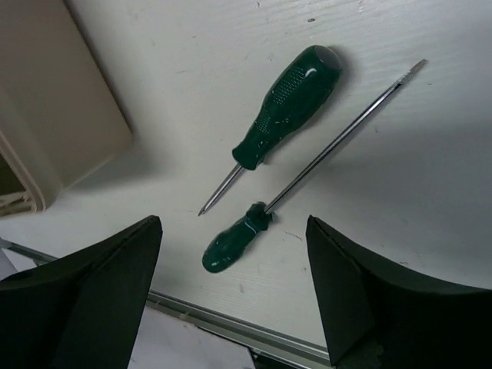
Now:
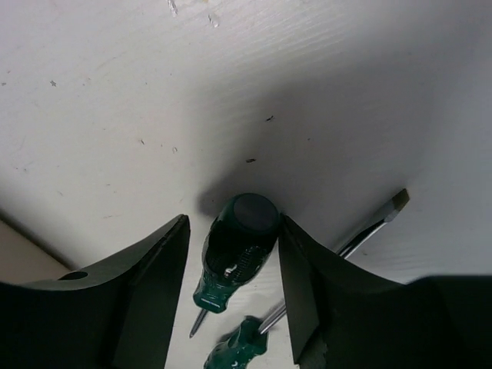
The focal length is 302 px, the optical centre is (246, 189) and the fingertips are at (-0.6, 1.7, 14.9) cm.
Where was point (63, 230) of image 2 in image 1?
[139, 84]
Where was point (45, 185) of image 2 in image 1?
[145, 34]
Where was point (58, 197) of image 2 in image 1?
[149, 47]
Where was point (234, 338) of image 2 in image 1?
[241, 217]
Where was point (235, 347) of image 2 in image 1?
[241, 221]
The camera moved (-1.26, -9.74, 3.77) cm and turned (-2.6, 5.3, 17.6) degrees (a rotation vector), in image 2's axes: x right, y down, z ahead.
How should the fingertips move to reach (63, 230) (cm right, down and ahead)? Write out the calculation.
In image 1: (139, 84)
Lens distortion: small
With the camera's turn undone = (139, 84) rotated by (2.6, -5.3, -17.6) degrees = (74, 108)
Parallax in y = 108 − 230 = -122 px
Pixels from centre = 108 − 189 = -81 px
Depth = (focal length × move down − pixels from centre × move ahead) ÷ parallax = (302 × (-9.74) − (-81) × 3.77) ÷ (-122) = (-2941.48 − (-305.37)) ÷ (-122) = -2636.11 ÷ (-122) = 21.6 cm
Right of the camera = (x − centre x) × depth ÷ focal length = (63 − 246) × 21.6 ÷ 302 = -13.1 cm
Down from the camera = (y − centre y) × depth ÷ focal length = (230 − 189) × 21.6 ÷ 302 = 2.9 cm
From the fingertips = (right, down, depth) − fingertips = (-13.1, 2.9, 21.6) − (-0.6, 1.7, 14.9) = (-12.5, 1.2, 6.7) cm
Between the fingers? no
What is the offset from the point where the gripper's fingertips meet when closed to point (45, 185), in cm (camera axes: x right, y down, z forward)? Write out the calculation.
In image 1: (145, 34)
Lens distortion: small
With the camera's turn undone = (145, 34) rotated by (2.6, -5.3, -17.6) degrees = (63, 54)
Parallax in y = 54 − 185 = -131 px
Pixels from centre = 54 − 189 = -135 px
Depth = (focal length × move down − pixels from centre × move ahead) ÷ parallax = (302 × (-9.74) − (-135) × 3.77) ÷ (-131) = (-2941.48 − (-508.95)) ÷ (-131) = -2432.53 ÷ (-131) = 18.6 cm
Right of the camera = (x − centre x) × depth ÷ focal length = (45 − 246) × 18.6 ÷ 302 = -12.4 cm
Down from the camera = (y − centre y) × depth ÷ focal length = (185 − 189) × 18.6 ÷ 302 = -0.2 cm
From the fingertips = (right, down, depth) − fingertips = (-12.4, -0.2, 18.6) − (-0.6, 1.7, 14.9) = (-11.8, -1.9, 3.7) cm
Between the fingers? no
